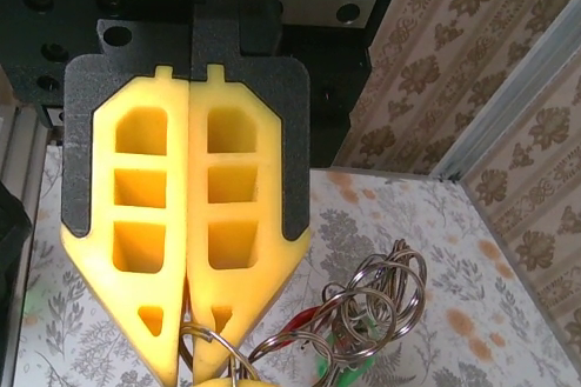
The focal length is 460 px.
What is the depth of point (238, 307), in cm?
9.4
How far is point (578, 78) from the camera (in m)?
0.681
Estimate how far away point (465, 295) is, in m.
0.654
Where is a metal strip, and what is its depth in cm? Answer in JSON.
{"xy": [580, 19], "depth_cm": 65.7}
